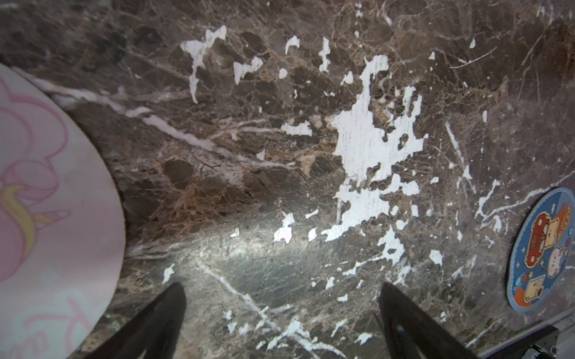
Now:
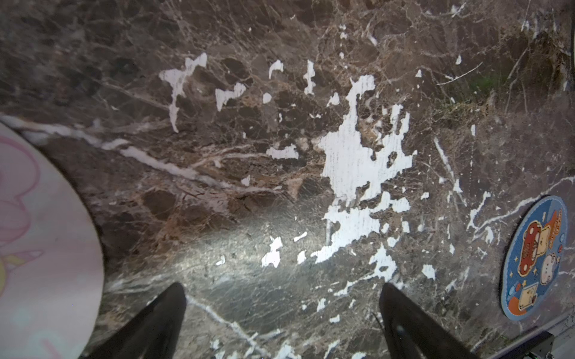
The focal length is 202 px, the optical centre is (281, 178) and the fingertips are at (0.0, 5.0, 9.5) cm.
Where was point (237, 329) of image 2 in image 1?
[248, 301]
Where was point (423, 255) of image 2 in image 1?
[431, 240]
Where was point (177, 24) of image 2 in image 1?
out of view
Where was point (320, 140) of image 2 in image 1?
[333, 118]
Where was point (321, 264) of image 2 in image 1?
[331, 242]
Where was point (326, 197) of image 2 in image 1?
[337, 176]
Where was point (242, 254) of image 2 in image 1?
[255, 228]
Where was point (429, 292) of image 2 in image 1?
[435, 277]
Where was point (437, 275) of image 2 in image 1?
[444, 261]
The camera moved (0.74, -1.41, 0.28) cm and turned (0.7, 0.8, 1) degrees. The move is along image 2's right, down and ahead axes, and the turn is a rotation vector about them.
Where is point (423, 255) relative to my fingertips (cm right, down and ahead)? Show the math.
Match in image 1: (431, 240)
Lens distortion: small, but non-square pixels can throw off triangulation
Depth ≈ 20.7 cm
Right of the camera ≈ 14.6 cm
Down from the camera ≈ 7.4 cm
From the fingertips = (right, down, depth) - fingertips = (14.6, 7.4, 20.7) - (0.0, 5.0, 9.5) = (14.6, 2.4, 11.2) cm
Between the fingers? no
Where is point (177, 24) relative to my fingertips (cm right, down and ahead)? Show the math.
Match in image 1: out of view, so can't triangulate
Depth ≈ 10.7 cm
Right of the camera ≈ -5.5 cm
Down from the camera ≈ -7.7 cm
From the fingertips = (right, down, depth) - fingertips = (-5.5, -7.7, 10.7) - (0.0, 5.0, 9.5) = (-5.5, -12.7, 1.2) cm
Between the fingers? no
